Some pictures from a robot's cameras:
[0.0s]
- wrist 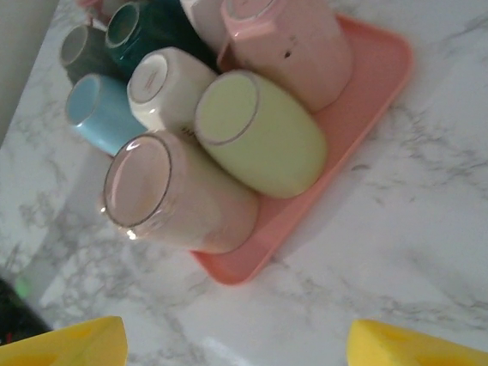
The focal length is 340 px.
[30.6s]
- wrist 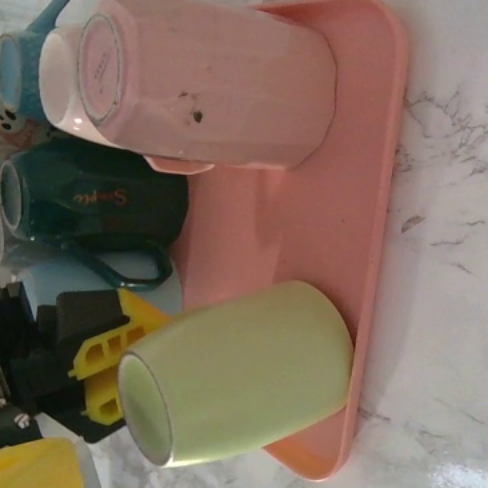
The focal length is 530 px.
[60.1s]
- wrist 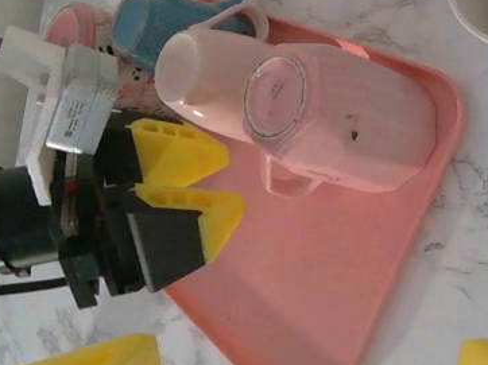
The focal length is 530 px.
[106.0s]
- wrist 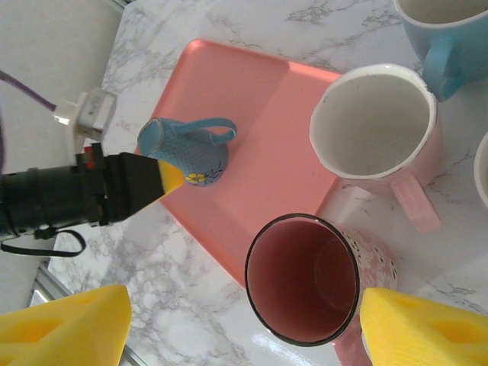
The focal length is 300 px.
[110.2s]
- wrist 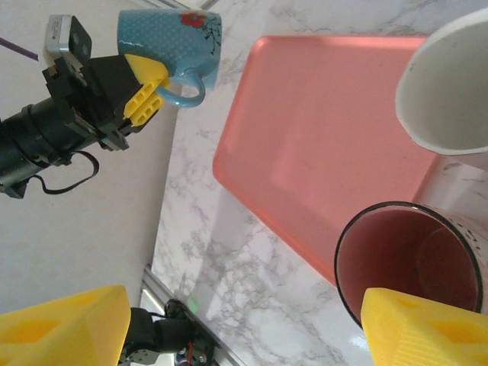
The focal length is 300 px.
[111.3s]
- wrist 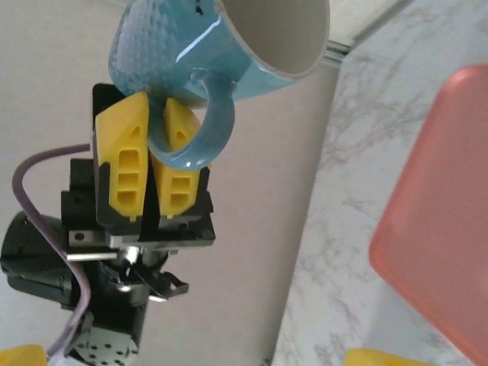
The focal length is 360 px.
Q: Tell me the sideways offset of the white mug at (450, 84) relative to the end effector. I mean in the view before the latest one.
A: It comes to 14.1 centimetres to the right.
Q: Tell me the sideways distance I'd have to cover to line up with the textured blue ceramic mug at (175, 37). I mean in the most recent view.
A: 0.9 centimetres to the left or so.
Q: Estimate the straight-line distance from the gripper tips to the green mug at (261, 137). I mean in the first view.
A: It measures 15.9 centimetres.
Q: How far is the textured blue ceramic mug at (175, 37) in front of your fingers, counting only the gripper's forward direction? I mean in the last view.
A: Close to 10.2 centimetres.
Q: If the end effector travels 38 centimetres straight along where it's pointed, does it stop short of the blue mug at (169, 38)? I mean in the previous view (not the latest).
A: No
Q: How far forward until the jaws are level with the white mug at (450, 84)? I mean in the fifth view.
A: Around 14.8 centimetres to go.
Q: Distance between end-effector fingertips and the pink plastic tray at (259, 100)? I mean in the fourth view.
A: My estimate: 35.6 centimetres.
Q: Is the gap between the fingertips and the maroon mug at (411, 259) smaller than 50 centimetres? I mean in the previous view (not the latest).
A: Yes
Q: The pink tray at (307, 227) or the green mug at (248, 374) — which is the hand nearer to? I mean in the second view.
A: closer: the green mug
